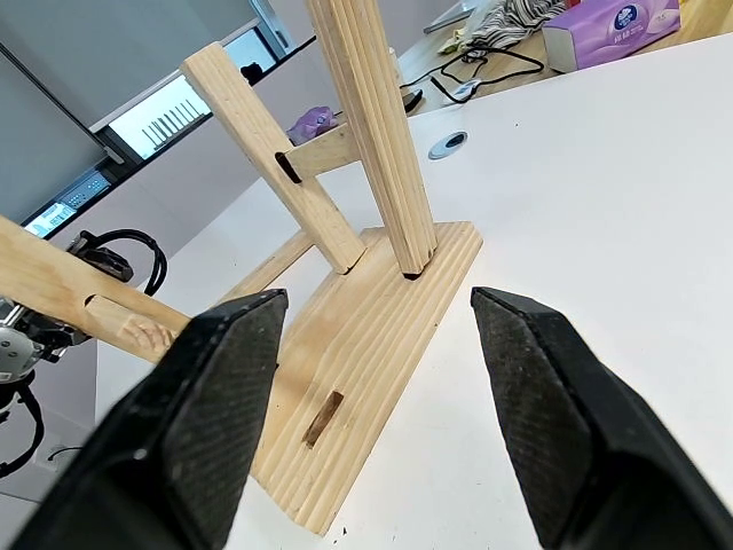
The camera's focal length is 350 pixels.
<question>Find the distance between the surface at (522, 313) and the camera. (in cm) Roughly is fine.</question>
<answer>7 cm</answer>
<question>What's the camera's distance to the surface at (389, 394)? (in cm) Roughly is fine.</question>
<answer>22 cm</answer>
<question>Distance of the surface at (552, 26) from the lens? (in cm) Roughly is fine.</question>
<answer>44 cm</answer>
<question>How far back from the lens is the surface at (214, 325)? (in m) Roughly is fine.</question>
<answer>0.07 m</answer>
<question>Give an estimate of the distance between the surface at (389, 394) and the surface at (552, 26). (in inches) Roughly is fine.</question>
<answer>20 in</answer>
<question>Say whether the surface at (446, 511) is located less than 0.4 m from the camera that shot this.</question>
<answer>yes</answer>
